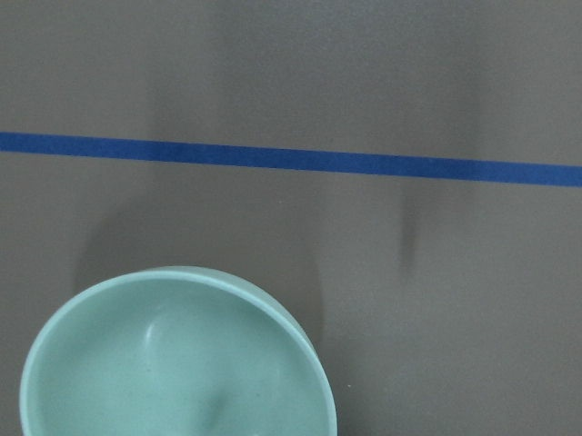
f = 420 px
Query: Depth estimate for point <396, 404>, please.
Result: It's roughly 0.229 metres from the lens.
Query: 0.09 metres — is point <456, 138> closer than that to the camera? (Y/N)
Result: N
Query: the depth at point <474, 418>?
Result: Looks like 0.227 metres.
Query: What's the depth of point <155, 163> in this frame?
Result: Around 0.213 metres.
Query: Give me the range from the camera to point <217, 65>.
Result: Its depth is about 0.203 metres.
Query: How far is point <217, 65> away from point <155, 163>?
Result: Looks like 0.057 metres.
